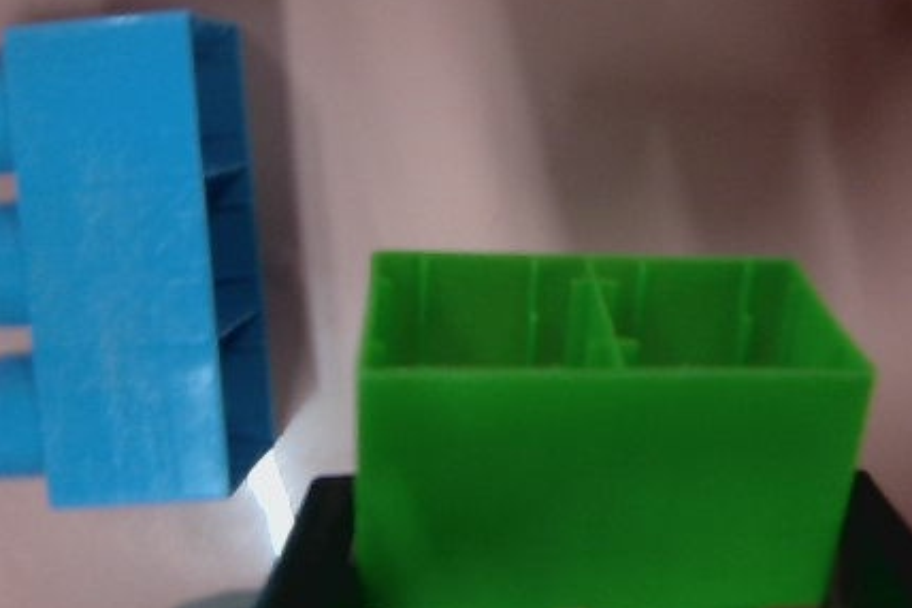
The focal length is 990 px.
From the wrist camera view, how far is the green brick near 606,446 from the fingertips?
It's 4.0 cm.

